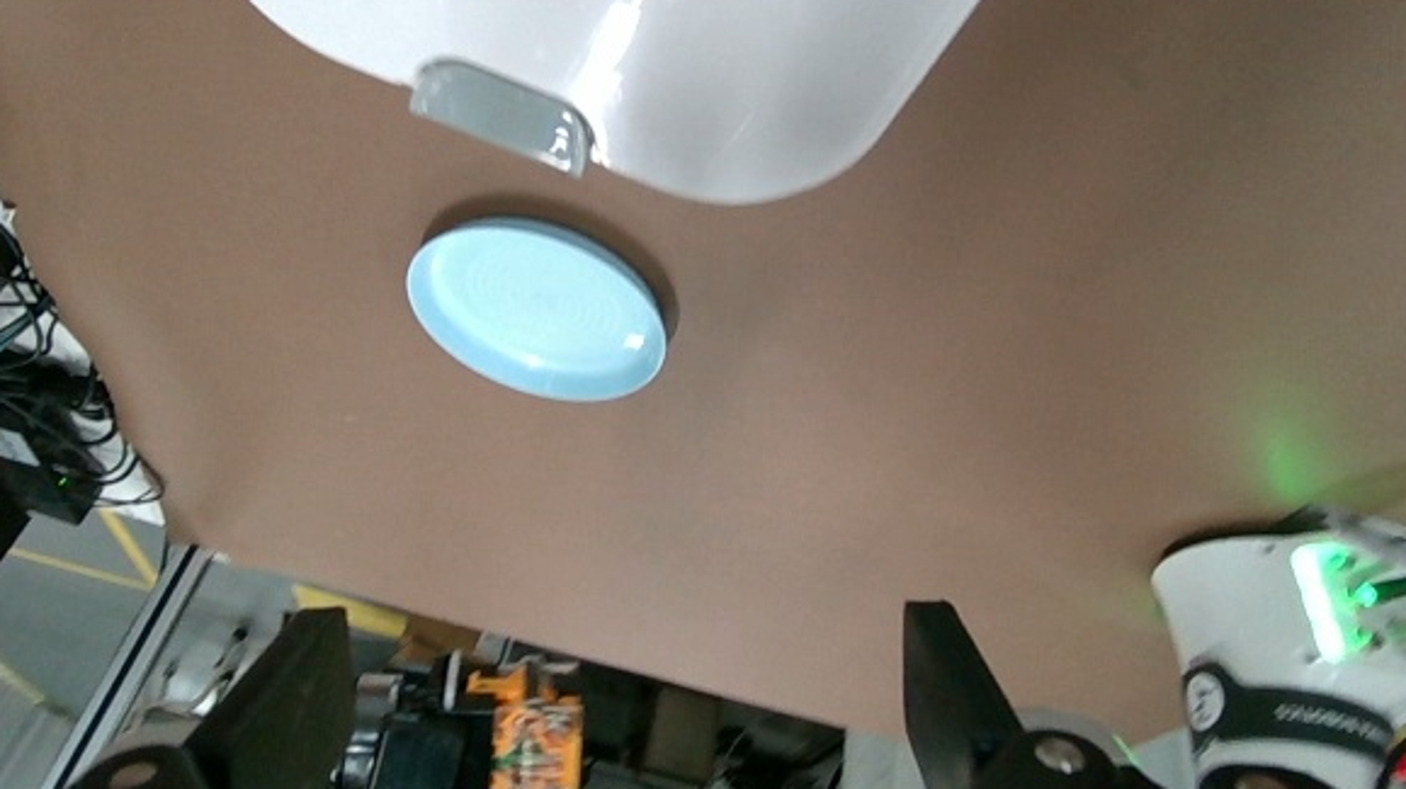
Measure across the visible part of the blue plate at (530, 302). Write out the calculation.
Real size ≈ 18.5 cm
Edges: (412, 266), (663, 349)
Apparent size = √((663 − 412)² + (349 − 266)²) = 264 px
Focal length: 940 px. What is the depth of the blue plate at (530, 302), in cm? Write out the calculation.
Distance = focal length × real size / apparent size = 940 × 18.5 / 264 = 65.9 cm
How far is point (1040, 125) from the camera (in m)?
0.47
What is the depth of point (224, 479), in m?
1.05
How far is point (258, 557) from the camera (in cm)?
121.9
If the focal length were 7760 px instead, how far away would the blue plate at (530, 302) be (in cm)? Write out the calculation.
Distance = focal length × real size / apparent size = 7760 × 18.5 / 264 = 543.8 cm
